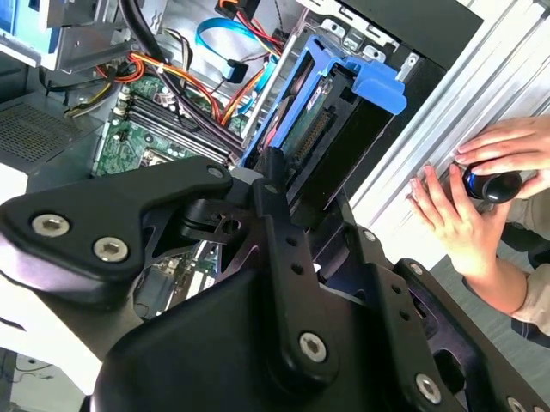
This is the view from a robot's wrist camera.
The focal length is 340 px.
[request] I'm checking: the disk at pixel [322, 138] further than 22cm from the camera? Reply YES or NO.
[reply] NO.
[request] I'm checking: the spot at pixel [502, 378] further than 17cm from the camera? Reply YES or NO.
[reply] NO.
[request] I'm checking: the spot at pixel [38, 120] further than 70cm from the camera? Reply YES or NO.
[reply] NO.
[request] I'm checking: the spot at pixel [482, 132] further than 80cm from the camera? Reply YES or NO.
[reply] NO.
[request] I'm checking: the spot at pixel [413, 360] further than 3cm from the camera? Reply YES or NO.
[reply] YES.
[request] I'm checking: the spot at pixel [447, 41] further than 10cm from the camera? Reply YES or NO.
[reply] YES.
